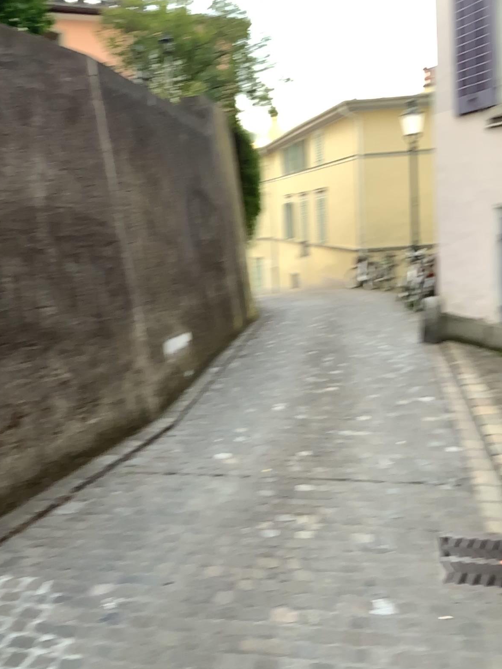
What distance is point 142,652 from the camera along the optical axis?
2.44 metres

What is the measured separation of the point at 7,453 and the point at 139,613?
145cm

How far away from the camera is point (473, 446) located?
4552mm

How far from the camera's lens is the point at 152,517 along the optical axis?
3.59 meters

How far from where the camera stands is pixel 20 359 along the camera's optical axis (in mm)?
3895

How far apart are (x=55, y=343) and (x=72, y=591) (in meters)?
1.77

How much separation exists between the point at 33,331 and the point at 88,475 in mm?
935

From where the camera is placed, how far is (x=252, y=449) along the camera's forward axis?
4634 mm

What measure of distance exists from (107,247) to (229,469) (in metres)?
1.84

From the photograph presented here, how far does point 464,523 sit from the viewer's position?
3.42 meters

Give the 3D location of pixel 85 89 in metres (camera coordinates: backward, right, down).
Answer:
(-4.82, -1.18, -1.74)

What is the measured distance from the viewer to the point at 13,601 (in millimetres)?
2804

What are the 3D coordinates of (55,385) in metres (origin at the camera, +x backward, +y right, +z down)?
(-4.22, -1.20, 0.31)

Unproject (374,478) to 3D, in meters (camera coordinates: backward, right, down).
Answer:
(-4.03, 0.71, 0.83)

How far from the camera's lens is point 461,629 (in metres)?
2.54

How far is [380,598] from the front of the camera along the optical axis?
2763mm
